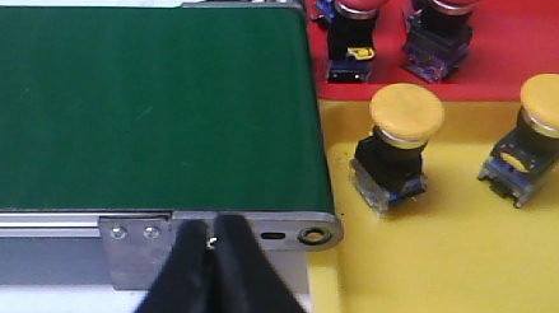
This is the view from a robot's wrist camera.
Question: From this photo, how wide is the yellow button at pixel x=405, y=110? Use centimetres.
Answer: Approx. 3.6 cm.

